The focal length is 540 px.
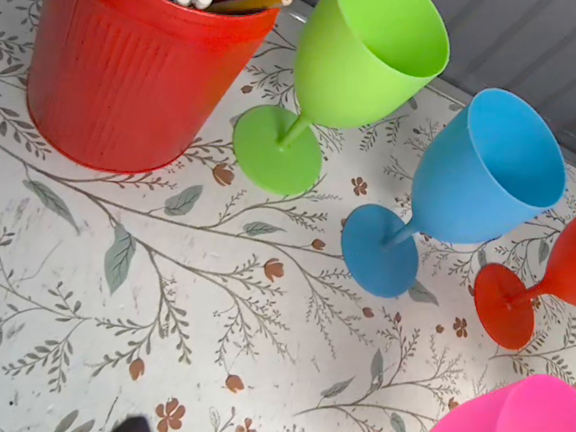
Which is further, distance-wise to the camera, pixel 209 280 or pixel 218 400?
pixel 209 280

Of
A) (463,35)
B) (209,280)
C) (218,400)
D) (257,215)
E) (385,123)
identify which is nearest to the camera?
(218,400)

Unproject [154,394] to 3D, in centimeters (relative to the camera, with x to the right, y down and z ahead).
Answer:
(-6.9, 9.1, 34.9)

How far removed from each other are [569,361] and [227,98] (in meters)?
0.391

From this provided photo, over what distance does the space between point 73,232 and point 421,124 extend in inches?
12.58

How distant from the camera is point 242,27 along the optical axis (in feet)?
0.902

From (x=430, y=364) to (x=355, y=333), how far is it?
70 mm

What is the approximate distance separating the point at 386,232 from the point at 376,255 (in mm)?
24

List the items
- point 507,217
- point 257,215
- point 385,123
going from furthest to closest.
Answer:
point 385,123 > point 257,215 > point 507,217

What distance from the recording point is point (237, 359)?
1.225 feet

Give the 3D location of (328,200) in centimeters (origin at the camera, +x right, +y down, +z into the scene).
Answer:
(3.6, -1.3, 44.7)

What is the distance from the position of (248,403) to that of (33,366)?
11.7 centimetres

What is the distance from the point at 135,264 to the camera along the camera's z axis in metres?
0.370

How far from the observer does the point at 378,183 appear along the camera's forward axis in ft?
1.560

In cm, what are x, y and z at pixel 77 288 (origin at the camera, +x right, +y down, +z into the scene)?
(-11.3, 3.5, 35.2)

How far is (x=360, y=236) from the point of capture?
44.4 cm

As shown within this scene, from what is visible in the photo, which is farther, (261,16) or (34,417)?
(34,417)

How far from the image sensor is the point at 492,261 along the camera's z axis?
1.645ft

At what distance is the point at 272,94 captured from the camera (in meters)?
0.461

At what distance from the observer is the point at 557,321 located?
19.98 inches

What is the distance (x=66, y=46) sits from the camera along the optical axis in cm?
30.2

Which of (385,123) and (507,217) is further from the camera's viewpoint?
(385,123)

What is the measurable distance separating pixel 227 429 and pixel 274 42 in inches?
11.45
